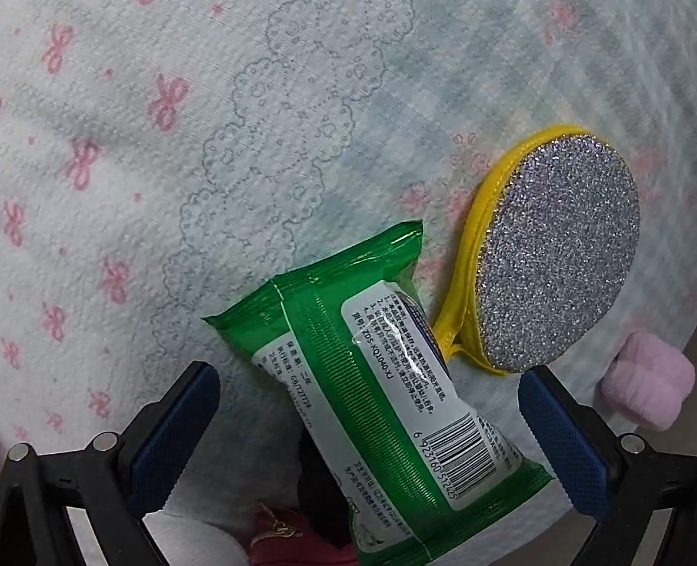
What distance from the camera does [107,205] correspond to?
82mm

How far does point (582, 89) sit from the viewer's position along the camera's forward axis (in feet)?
0.340

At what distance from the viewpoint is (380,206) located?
103 mm

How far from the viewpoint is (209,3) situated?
0.067m

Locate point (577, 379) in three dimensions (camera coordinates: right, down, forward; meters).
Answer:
(0.134, 0.059, 0.177)

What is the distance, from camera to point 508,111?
0.331 feet

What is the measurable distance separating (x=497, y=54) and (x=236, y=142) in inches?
3.37

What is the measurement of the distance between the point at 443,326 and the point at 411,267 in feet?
0.093

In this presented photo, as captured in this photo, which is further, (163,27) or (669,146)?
(669,146)

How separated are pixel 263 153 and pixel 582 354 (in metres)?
0.186

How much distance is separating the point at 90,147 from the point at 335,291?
84 millimetres

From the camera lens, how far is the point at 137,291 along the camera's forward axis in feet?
0.313

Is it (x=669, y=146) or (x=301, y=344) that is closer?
(x=301, y=344)

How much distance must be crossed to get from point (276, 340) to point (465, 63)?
0.335 feet

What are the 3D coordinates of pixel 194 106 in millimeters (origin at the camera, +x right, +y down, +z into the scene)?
(-40, -44, 78)

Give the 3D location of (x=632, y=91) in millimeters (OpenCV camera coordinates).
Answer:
(129, -87, 110)

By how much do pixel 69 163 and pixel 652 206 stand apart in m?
0.250

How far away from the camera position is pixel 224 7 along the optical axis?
0.069m

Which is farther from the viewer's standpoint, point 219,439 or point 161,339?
point 219,439

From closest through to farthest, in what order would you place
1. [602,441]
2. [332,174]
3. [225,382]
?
[602,441] < [332,174] < [225,382]

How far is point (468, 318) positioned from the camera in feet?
0.409

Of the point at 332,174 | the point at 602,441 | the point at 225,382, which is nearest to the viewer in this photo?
the point at 602,441

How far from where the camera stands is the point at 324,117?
88 mm
